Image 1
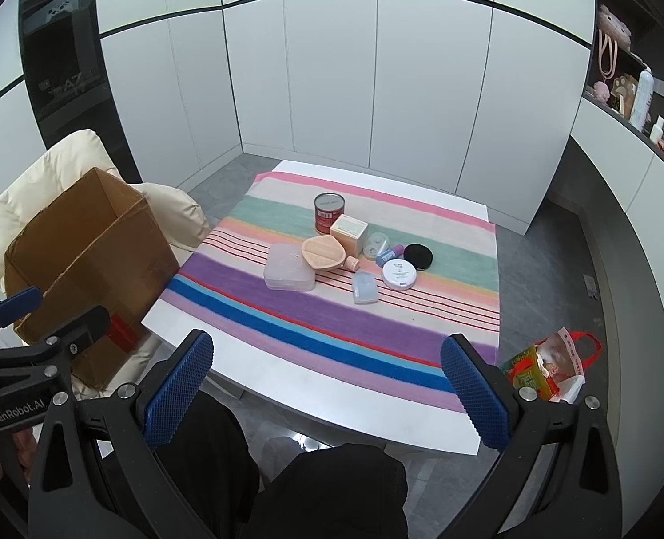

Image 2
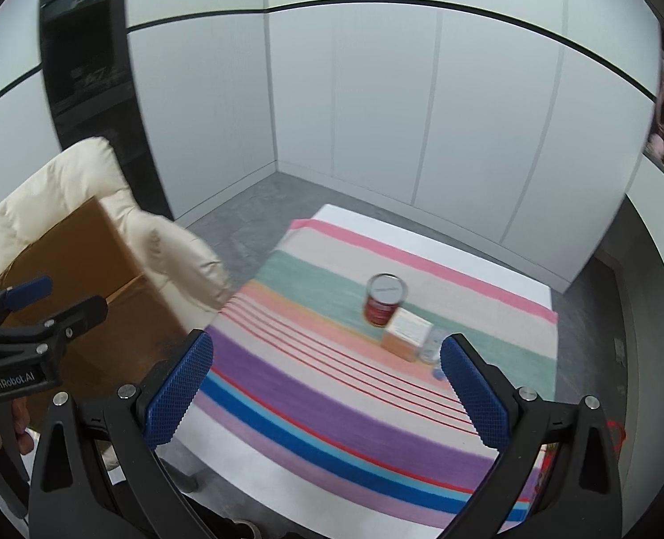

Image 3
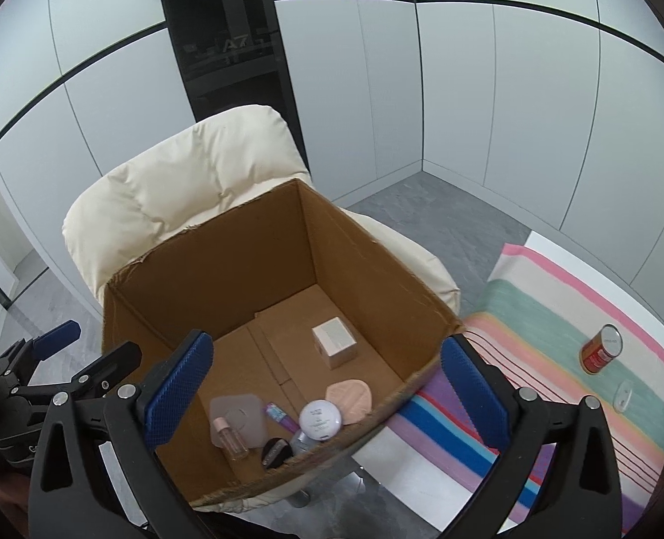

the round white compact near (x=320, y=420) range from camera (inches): 12.2
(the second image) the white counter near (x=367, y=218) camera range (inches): 22.9
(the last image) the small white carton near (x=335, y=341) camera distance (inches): 14.4
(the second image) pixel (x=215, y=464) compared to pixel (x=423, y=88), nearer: pixel (x=215, y=464)
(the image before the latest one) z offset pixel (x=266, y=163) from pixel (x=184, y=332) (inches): 47.6
